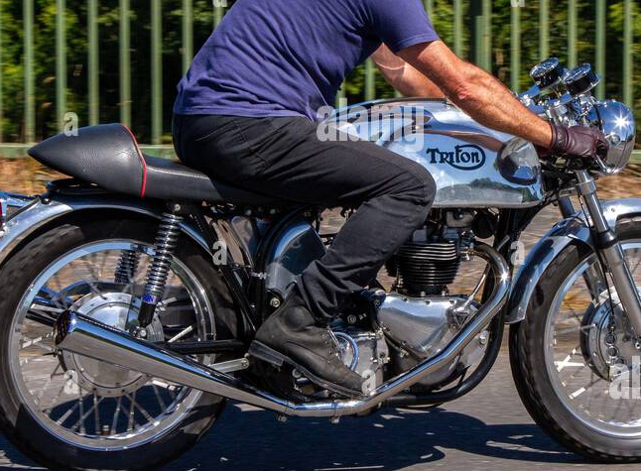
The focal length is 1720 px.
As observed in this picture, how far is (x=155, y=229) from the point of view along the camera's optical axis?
534cm

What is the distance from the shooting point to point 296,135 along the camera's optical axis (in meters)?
5.14

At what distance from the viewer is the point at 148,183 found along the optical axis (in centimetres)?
521

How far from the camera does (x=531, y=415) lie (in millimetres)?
5731

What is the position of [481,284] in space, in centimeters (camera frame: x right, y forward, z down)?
(51, 547, 16)

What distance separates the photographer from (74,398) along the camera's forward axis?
539 centimetres

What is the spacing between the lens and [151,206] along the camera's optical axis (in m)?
5.31

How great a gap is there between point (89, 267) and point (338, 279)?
79cm

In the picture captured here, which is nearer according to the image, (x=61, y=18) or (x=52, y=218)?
(x=52, y=218)

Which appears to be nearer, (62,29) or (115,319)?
(115,319)

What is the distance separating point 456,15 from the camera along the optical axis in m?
10.5

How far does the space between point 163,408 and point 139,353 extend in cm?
39

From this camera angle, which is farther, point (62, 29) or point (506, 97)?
point (62, 29)

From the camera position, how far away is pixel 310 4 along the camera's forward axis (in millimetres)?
5184

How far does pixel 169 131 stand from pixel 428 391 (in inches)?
230

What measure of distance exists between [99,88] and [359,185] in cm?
564

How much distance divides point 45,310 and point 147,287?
32 cm

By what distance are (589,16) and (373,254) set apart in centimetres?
582

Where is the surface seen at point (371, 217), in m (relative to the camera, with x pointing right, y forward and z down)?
(0.15, 5.14, -0.05)

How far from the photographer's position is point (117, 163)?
5.20 metres

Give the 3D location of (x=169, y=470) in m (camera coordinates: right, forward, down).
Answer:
(-0.49, 5.58, 0.76)
